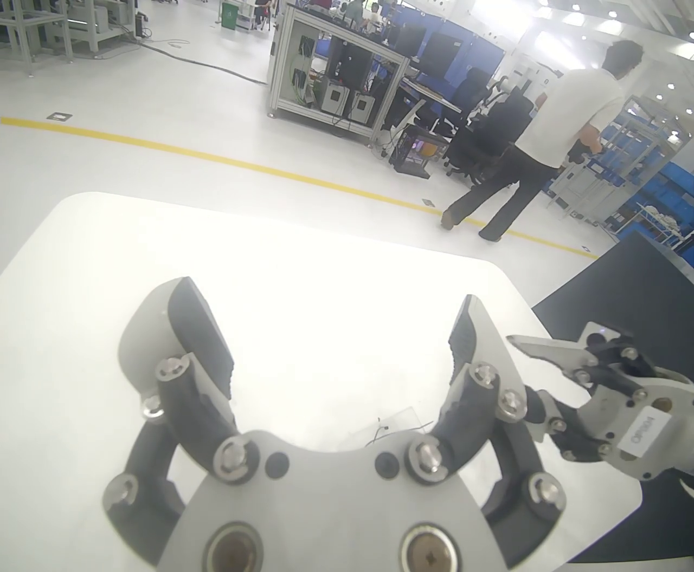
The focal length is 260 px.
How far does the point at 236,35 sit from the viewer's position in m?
4.72

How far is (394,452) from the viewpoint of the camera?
0.06 m

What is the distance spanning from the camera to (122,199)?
430 mm

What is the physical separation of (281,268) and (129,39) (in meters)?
4.60

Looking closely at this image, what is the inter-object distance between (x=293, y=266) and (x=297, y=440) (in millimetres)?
277

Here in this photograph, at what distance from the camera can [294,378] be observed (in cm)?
33.6

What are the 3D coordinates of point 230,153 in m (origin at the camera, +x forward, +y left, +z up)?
(1.972, 0.830, 1.031)

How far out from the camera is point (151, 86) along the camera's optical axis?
7.475 ft

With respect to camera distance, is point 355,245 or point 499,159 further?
point 499,159

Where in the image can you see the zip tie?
(383, 430)

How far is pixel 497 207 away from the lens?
10.936ft

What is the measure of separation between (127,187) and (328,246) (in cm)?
150.1

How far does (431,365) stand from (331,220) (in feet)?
5.08

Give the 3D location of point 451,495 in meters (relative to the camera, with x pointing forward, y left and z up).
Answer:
(0.058, -0.027, -0.049)

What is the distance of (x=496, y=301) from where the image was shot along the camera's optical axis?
624 mm

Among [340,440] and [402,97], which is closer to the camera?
[340,440]

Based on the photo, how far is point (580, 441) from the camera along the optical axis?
0.17 metres
